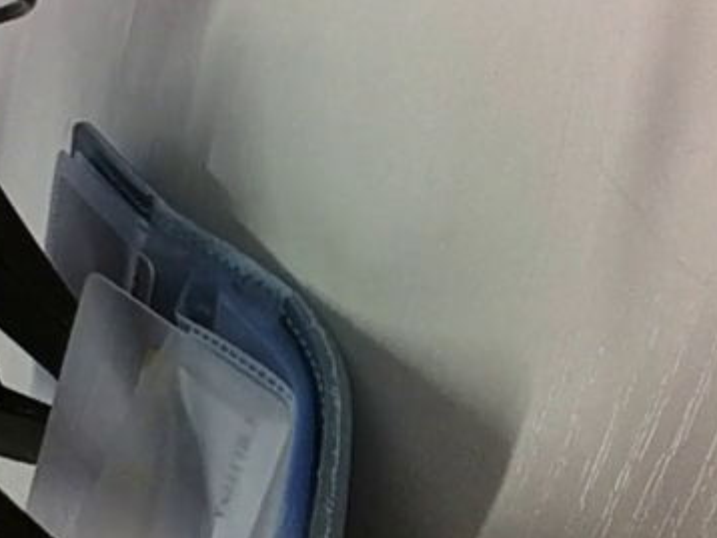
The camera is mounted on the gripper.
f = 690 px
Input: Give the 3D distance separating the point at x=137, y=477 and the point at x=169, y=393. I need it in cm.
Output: Somewhere around 1.6 cm.
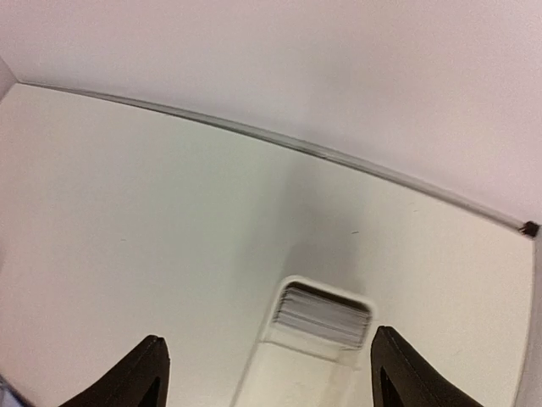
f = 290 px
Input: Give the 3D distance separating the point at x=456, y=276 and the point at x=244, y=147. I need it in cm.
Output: Somewhere around 34.0 cm.
